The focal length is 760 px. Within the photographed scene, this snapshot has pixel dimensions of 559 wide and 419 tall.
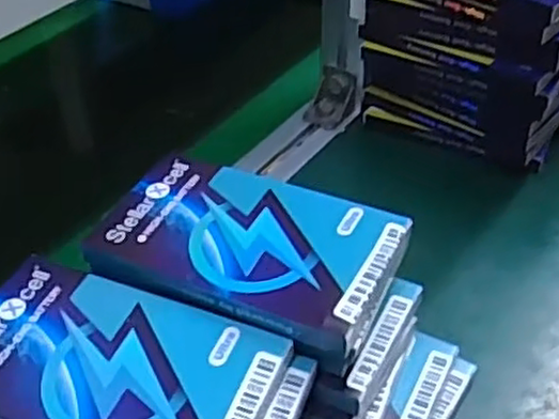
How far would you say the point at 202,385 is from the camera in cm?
30.2

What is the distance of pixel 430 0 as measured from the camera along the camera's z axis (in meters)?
0.491

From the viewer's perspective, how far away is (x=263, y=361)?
1.016 ft

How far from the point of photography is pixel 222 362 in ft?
1.014

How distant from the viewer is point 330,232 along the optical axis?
1.130ft

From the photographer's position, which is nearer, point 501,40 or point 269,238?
point 269,238

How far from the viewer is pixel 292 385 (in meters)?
0.317

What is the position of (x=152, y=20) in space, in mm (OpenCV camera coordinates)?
(-128, -189, 759)

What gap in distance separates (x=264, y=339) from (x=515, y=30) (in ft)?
0.879

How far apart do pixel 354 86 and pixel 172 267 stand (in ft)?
0.968

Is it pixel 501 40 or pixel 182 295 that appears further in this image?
pixel 501 40

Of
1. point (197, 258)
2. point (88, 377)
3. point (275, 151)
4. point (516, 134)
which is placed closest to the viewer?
point (88, 377)

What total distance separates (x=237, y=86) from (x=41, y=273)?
45.1 centimetres

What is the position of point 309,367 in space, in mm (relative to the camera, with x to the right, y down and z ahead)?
(13, 67, 324)

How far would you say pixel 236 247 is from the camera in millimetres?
340

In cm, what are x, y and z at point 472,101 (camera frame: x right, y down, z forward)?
(13.3, -7.5, 52.2)

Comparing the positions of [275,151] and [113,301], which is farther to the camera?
[275,151]

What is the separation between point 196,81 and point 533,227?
400mm

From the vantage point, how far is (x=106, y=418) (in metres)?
0.293

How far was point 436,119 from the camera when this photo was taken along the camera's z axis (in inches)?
21.80

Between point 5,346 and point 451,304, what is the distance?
26.3 cm

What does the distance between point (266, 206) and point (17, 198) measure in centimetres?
56.4

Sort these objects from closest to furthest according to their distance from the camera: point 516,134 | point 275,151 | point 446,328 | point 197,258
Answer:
point 197,258 → point 446,328 → point 516,134 → point 275,151
